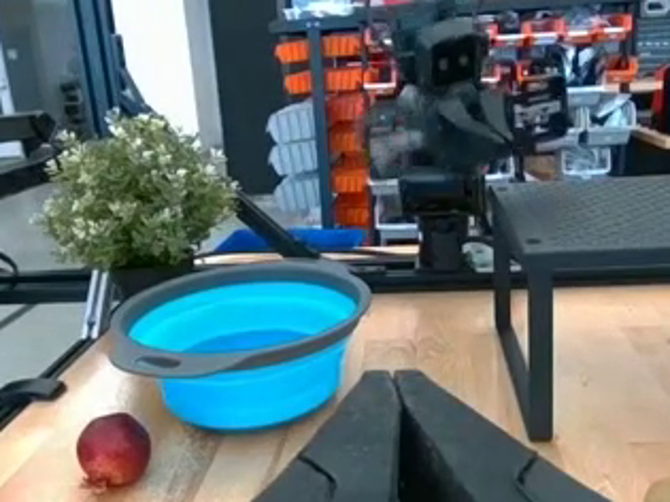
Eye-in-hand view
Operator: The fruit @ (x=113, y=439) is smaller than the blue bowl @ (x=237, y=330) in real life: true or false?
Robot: true
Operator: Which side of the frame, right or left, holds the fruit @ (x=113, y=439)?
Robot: left
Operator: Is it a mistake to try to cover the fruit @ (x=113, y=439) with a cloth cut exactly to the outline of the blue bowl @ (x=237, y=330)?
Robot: no
